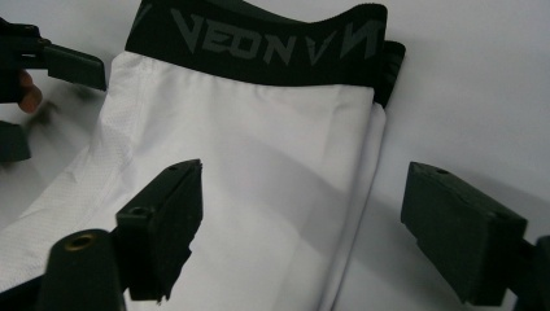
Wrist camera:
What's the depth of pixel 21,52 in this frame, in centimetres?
19.4
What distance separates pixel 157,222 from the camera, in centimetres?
6.5
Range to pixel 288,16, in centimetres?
18.2
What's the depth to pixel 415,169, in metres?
0.087
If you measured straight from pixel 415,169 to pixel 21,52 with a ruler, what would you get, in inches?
10.0
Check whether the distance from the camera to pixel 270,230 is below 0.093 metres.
No.
